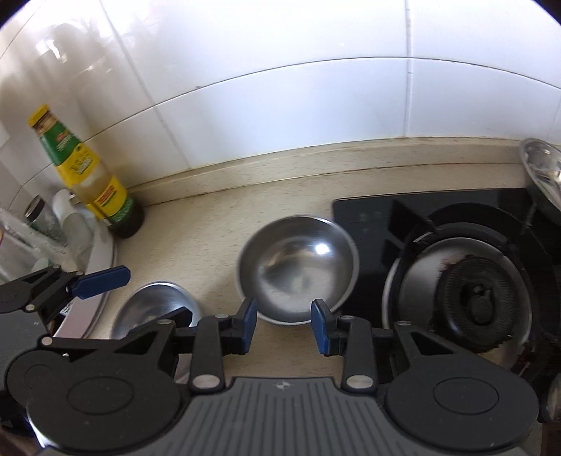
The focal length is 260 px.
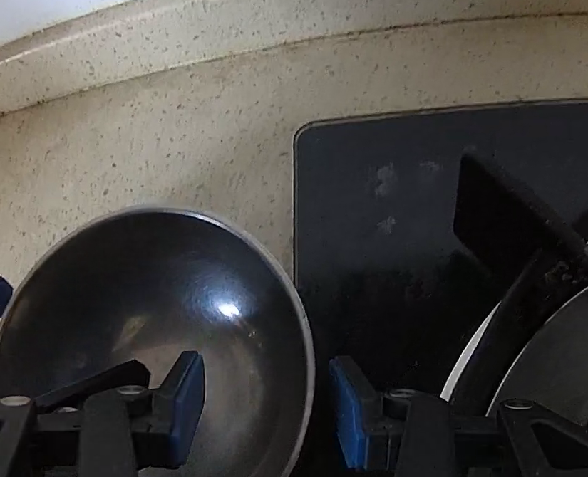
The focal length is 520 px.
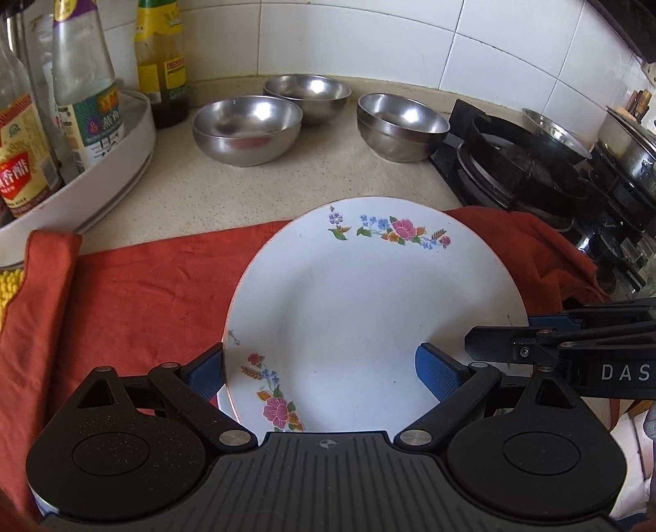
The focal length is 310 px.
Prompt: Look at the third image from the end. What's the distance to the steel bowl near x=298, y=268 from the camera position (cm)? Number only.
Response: 26.9

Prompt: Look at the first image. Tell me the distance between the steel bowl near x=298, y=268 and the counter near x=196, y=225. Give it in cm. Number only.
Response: 18.8

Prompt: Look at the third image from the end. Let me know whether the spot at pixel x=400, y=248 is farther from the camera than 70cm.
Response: Nope

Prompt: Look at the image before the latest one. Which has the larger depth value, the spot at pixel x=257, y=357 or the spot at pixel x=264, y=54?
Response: spot at pixel x=264, y=54

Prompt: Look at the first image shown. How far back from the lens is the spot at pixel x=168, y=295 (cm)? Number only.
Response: 23.4

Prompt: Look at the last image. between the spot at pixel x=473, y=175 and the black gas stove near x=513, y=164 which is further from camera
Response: spot at pixel x=473, y=175

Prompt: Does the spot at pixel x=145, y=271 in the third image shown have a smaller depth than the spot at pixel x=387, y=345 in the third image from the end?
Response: Nope

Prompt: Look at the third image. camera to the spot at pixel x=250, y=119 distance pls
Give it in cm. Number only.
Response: 31.0

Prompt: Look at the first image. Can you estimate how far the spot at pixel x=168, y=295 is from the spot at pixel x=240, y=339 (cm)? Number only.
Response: 17.2

